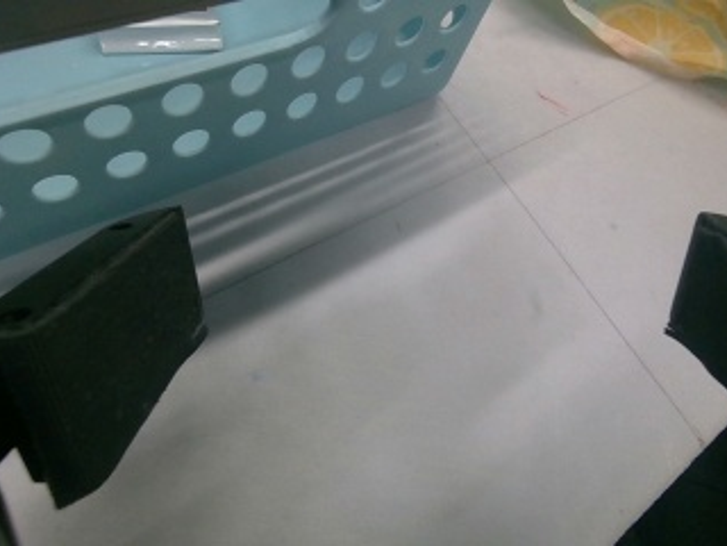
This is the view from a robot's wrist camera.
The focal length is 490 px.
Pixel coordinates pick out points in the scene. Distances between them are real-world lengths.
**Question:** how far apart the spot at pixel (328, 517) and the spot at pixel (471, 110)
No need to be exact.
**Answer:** 14 cm.

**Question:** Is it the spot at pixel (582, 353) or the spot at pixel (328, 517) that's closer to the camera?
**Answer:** The spot at pixel (328, 517).

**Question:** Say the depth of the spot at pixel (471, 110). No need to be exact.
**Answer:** 17 cm.

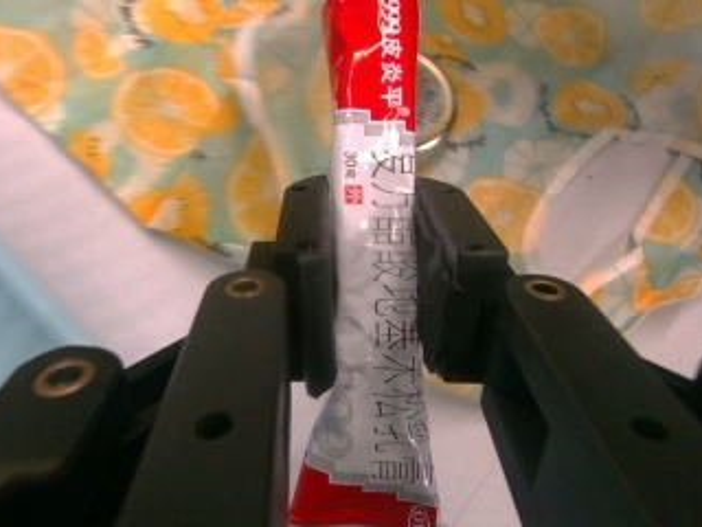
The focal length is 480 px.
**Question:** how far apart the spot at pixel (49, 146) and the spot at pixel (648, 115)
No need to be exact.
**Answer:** 34 cm.

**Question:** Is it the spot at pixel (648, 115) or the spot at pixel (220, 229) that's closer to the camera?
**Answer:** The spot at pixel (220, 229).

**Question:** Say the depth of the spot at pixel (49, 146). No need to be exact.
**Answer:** 22 cm.

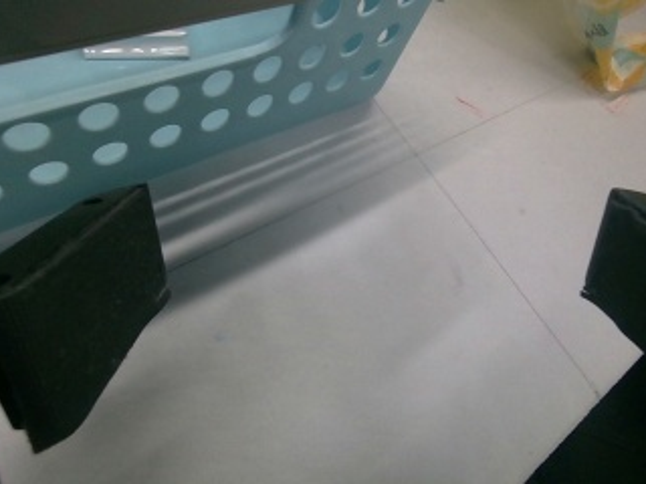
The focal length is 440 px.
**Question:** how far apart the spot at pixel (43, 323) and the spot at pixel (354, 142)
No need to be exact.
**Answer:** 13 cm.

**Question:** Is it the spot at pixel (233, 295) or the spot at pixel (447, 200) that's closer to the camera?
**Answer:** The spot at pixel (233, 295).

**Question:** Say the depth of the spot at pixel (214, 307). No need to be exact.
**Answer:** 13 cm.

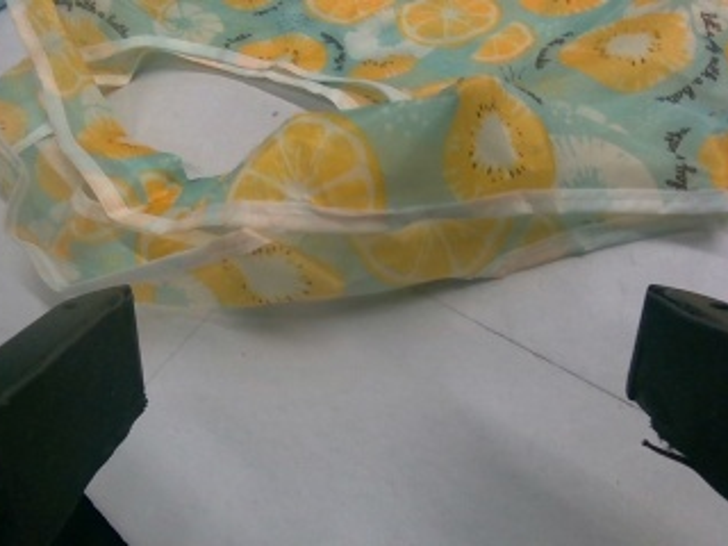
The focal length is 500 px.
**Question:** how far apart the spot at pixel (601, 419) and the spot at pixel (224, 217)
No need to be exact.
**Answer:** 12 cm.

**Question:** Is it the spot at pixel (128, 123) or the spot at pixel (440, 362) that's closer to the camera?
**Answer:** The spot at pixel (440, 362).

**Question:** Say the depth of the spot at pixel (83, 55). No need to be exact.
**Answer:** 24 cm.

